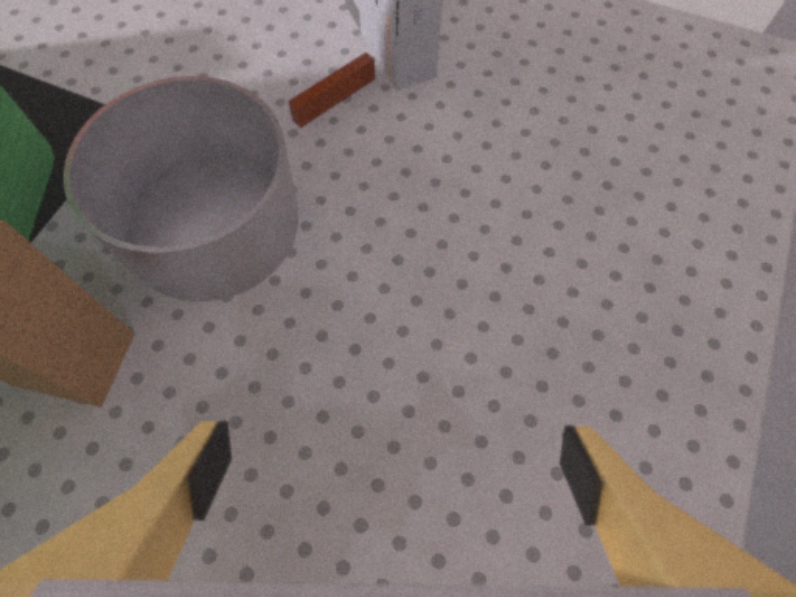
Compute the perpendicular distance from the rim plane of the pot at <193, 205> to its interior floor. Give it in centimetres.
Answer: 5.5cm.
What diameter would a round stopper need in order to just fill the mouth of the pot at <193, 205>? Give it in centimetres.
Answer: 9.8cm.
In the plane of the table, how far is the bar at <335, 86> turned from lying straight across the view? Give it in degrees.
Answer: 42°.
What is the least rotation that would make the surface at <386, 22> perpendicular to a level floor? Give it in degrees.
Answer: 0°.
